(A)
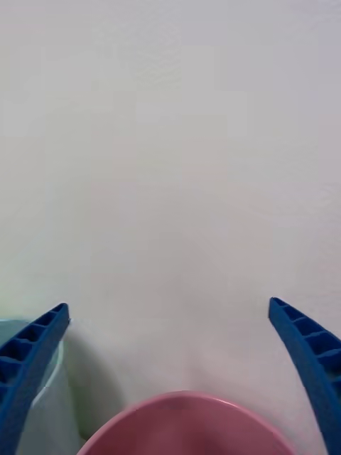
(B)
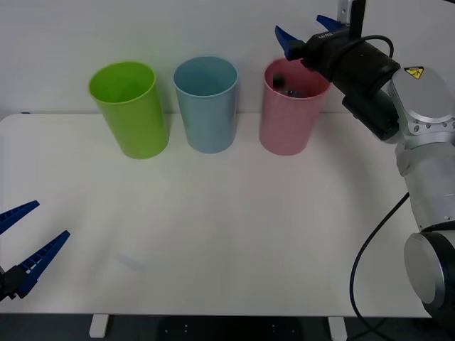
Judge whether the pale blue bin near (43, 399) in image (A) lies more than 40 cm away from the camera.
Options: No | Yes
No
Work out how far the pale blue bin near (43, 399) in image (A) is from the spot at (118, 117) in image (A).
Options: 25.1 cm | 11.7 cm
25.1 cm
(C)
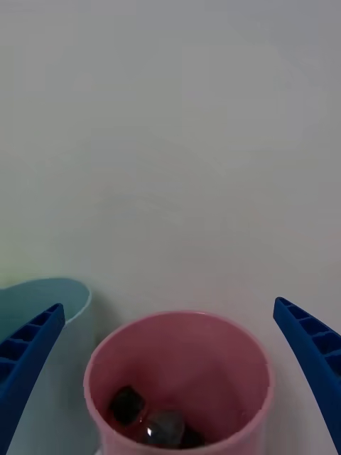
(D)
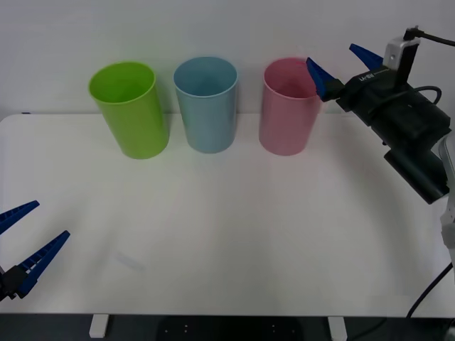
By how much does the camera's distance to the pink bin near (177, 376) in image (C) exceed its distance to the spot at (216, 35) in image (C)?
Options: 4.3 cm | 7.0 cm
7.0 cm
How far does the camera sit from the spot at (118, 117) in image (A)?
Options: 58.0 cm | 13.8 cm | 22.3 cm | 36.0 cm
22.3 cm
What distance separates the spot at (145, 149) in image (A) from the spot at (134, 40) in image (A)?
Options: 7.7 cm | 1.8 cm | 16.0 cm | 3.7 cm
7.7 cm
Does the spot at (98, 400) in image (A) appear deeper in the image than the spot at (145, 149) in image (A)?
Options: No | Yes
Yes
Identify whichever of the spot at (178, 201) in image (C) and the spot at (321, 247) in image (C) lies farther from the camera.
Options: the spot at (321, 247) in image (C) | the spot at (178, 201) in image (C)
the spot at (178, 201) in image (C)
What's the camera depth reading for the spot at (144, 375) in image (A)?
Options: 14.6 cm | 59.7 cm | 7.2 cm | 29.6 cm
29.6 cm
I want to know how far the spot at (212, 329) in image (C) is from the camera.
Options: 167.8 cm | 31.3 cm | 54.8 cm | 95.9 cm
31.3 cm
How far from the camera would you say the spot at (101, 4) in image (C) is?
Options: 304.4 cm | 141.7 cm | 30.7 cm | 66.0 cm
30.7 cm
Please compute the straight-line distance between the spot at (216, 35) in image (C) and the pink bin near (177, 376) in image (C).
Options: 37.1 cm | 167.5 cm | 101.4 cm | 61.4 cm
37.1 cm
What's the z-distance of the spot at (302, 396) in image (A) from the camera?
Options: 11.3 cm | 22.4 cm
22.4 cm
